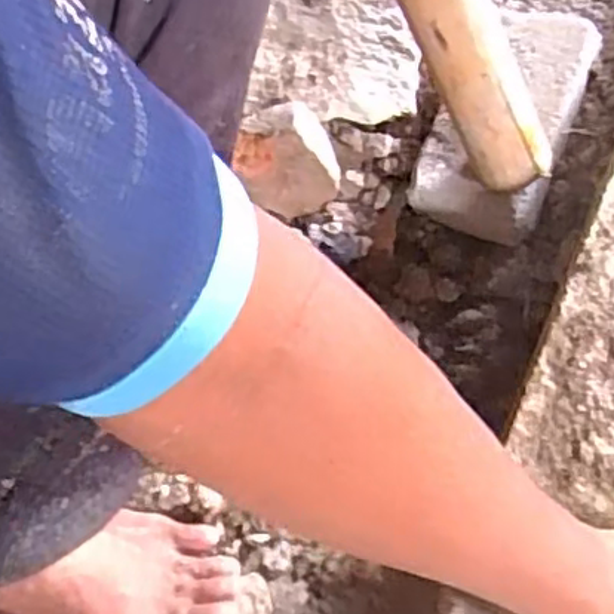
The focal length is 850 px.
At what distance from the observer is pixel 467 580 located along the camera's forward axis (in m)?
0.368

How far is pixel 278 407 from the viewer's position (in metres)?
0.282

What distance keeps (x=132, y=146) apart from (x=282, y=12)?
46.5 cm

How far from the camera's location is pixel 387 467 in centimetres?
30.6

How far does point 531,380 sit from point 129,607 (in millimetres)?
279

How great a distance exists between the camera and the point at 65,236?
8.18 inches

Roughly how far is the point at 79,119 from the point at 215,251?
2.21 inches

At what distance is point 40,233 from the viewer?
0.203 meters

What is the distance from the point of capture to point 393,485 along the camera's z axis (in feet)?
1.025

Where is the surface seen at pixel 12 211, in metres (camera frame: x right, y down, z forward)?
(-0.065, -0.022, 0.197)

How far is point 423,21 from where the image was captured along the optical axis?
0.491 meters

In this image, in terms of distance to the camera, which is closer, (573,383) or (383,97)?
(573,383)

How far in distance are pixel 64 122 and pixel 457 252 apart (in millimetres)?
489

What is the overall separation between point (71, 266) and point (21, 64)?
0.161 feet

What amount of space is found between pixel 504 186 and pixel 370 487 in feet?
1.122

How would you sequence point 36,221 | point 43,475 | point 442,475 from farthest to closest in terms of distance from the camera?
point 43,475 → point 442,475 → point 36,221

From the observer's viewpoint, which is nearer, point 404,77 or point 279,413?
point 279,413

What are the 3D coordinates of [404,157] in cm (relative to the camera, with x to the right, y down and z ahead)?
(7.8, -12.0, 66.9)

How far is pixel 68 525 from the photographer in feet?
1.759

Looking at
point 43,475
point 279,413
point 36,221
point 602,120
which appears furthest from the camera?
point 602,120

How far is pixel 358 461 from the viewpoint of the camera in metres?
0.301

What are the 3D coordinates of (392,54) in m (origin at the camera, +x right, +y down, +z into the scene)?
(0.067, -0.202, 0.657)

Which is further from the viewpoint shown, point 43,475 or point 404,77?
point 404,77
